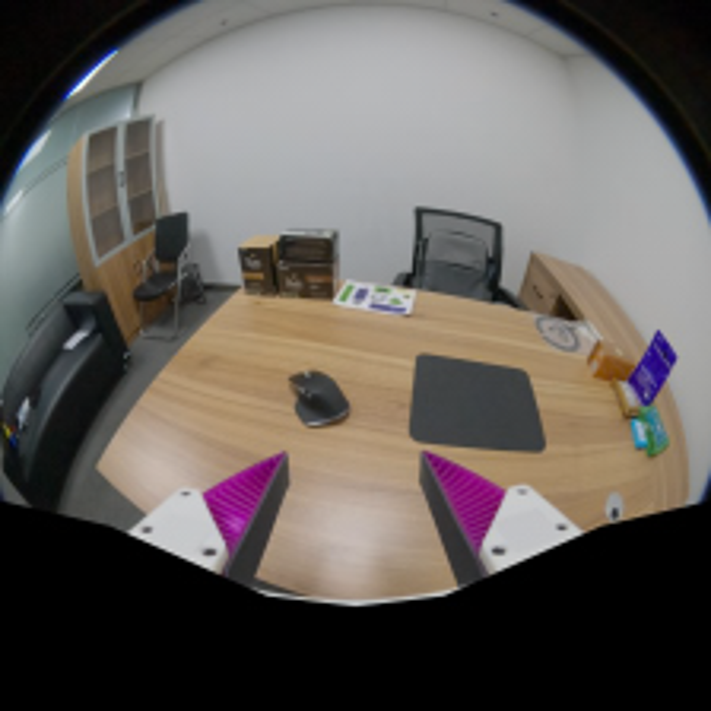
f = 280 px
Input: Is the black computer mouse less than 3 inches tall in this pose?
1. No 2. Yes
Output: 2.
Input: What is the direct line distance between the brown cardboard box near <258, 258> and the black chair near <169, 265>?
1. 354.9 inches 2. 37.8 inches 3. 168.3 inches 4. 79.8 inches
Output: 4.
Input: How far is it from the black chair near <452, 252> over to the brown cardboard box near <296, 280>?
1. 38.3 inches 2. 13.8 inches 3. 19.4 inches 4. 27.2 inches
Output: 4.
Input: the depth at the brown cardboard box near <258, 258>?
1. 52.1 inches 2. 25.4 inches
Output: 2.
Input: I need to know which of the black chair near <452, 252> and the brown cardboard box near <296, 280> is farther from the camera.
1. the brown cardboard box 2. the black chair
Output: 2.
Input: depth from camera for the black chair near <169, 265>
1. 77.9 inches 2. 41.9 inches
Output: 1.
